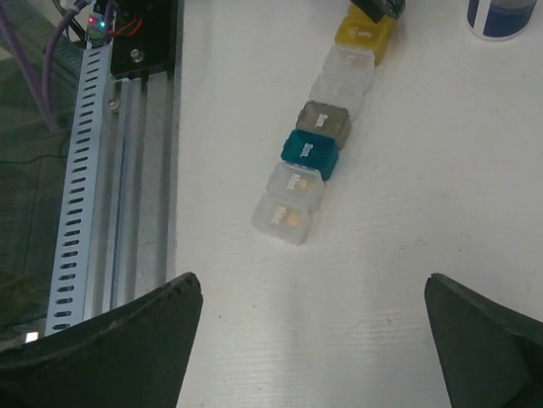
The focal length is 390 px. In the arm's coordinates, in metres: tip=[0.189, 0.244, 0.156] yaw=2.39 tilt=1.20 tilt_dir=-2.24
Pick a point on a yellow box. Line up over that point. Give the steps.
Yellow box: pixel (360, 34)
Spot straight below the gripper: (354, 318)
Offset right in the picture ~ 0.015 m
Offset up in the picture ~ 0.234 m
Picture right, in the arm's axes = (cos(yaw), sin(yaw)) = (cos(2.39), sin(2.39)) = (-0.731, 0.683)
Picture up, in the arm's axes = (-sin(yaw), cos(yaw)) = (-0.683, -0.731)
Move = offset right * picture right + offset up * picture up = 0.015 * (-0.731, 0.683) + 0.234 * (-0.683, -0.731) = (-0.171, -0.161) m
New position = tip + move = (0.189, 0.244) + (-0.171, -0.161) = (0.018, 0.083) m
Distance to move = sqrt((-0.171)**2 + (-0.161)**2) = 0.235 m
Lined up before the move (within 0.02 m)? 0.235 >= 0.02, so no
